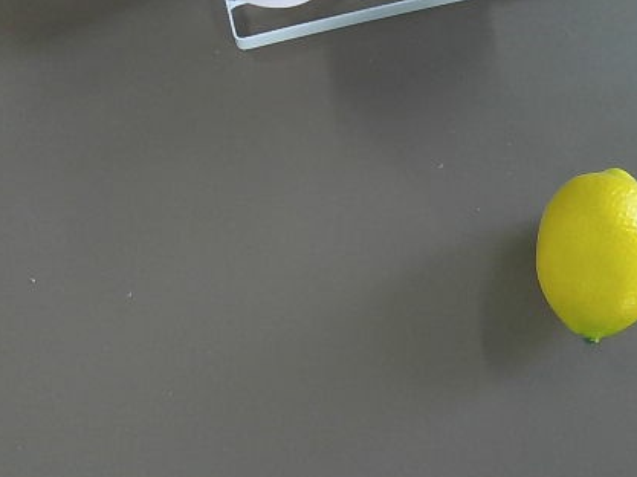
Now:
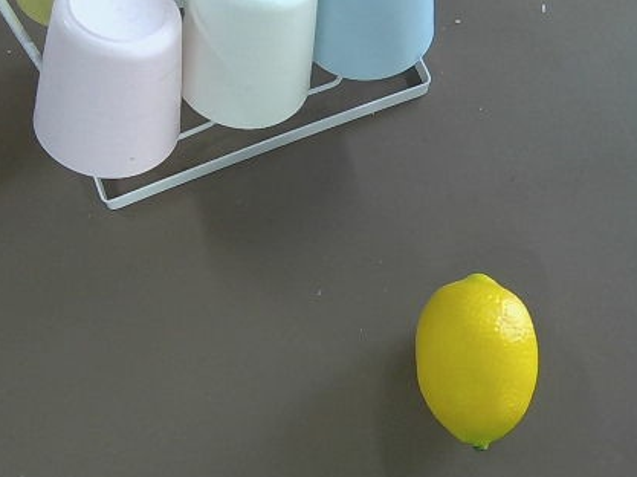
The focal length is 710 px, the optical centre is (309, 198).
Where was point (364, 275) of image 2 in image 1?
[490, 155]
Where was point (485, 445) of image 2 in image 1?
[596, 338]
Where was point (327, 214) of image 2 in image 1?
[461, 87]
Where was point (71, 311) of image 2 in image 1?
[190, 143]
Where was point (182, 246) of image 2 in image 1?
[307, 97]
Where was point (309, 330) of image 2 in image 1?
[425, 201]
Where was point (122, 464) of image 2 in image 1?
[225, 297]
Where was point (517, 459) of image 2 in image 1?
[618, 360]
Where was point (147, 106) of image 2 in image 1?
out of view
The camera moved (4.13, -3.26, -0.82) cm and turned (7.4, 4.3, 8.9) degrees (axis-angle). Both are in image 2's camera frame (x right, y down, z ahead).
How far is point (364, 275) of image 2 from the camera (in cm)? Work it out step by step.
Same point in image 1: (490, 155)
Lens distortion: small
With the camera's turn undone = (490, 155) rotated by (-7.4, -4.3, -8.9) degrees = (433, 224)
Disparity in x = 433 - 364 = 69 px
Pixels from centre = 433 - 309 = 124 px
Depth = (focal length * move right - pixels from centre * move ahead) / disparity = (710 * 4.13 - 124 * (-0.82)) / 69 = (2932.3 - (-101.68)) / 69 = 3033.98 / 69 = 44.0 cm
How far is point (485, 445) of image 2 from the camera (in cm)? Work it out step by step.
Same point in image 1: (596, 338)
Lens distortion: small
With the camera's turn undone = (596, 338) rotated by (-7.4, -4.3, -8.9) degrees = (569, 388)
Disparity in x = 569 - 485 = 84 px
Pixels from centre = 569 - 309 = 260 px
Depth = (focal length * move right - pixels from centre * move ahead) / disparity = (710 * 4.13 - 260 * (-0.82)) / 84 = (2932.3 - (-213.2)) / 84 = 3145.5 / 84 = 37.4 cm
